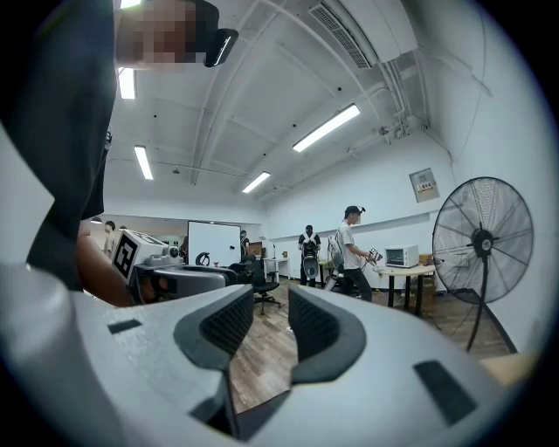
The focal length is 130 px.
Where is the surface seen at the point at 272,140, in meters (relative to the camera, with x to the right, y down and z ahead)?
(0.041, -1.850, 2.646)

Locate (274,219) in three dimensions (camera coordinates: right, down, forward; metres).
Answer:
(0.136, -0.142, 5.128)

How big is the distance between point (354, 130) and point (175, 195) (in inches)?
207.69

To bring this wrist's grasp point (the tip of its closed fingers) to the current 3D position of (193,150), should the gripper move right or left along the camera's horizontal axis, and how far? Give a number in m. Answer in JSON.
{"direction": "left", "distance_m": 1.870}

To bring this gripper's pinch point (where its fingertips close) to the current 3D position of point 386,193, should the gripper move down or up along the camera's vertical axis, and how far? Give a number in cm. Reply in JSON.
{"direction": "up", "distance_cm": 67.5}

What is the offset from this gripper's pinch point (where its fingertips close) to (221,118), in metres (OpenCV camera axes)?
(-0.890, -1.954, 1.823)

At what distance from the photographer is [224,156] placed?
3.26m

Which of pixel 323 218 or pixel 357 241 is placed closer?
pixel 357 241

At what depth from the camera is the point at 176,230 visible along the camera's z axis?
15.409 ft

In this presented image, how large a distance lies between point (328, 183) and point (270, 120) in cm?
214.6

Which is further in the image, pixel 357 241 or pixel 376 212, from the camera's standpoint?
pixel 357 241

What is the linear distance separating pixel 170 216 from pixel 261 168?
3.29 meters

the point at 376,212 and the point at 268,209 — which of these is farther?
the point at 268,209

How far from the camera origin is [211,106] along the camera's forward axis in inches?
69.73

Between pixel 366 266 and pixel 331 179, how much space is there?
234.3 centimetres

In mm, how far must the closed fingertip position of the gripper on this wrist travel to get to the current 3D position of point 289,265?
4748

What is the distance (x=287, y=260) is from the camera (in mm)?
4611

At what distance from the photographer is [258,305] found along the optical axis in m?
2.51

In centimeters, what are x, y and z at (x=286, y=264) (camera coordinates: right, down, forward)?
(54.6, 150.5, 469.8)

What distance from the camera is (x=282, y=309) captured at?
2.26 meters

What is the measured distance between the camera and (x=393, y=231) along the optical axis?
84.13 inches

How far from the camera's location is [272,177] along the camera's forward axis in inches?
164.60

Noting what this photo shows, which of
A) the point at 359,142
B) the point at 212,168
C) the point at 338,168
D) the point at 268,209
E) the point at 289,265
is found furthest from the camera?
the point at 268,209

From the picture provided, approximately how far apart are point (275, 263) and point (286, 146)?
12.082ft

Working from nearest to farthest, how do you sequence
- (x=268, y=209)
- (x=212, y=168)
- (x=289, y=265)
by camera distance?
1. (x=212, y=168)
2. (x=289, y=265)
3. (x=268, y=209)

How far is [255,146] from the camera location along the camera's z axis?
2.94 metres

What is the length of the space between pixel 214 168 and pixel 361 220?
4269mm
